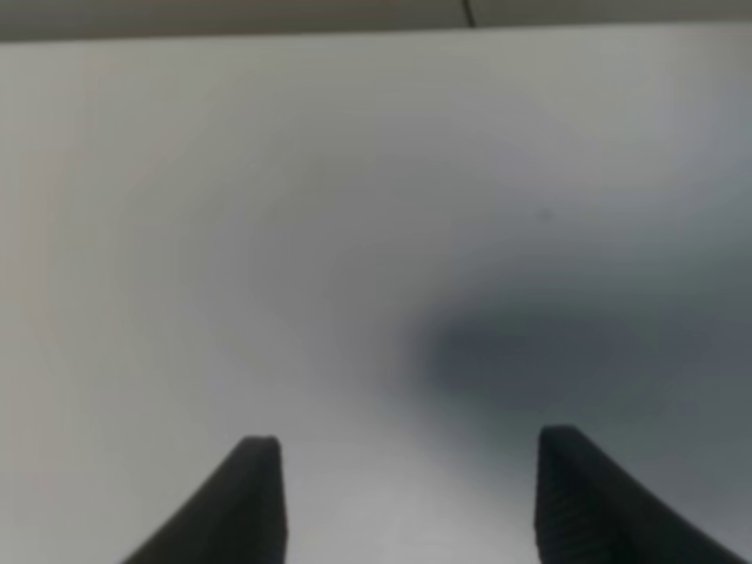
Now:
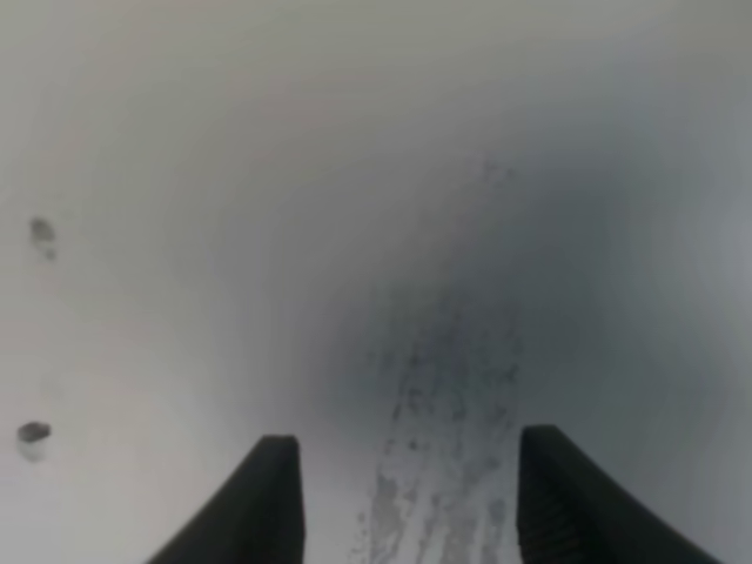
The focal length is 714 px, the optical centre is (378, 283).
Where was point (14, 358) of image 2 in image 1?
out of view
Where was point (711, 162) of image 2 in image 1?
out of view
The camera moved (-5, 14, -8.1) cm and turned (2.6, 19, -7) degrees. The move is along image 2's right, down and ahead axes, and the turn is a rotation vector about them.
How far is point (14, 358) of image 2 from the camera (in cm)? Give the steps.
Same point in image 1: out of view, so can't triangulate
Depth by eye ~ 23.2 cm
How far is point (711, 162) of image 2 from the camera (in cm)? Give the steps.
Same point in image 1: out of view, so can't triangulate
Depth by eye ~ 25.7 cm
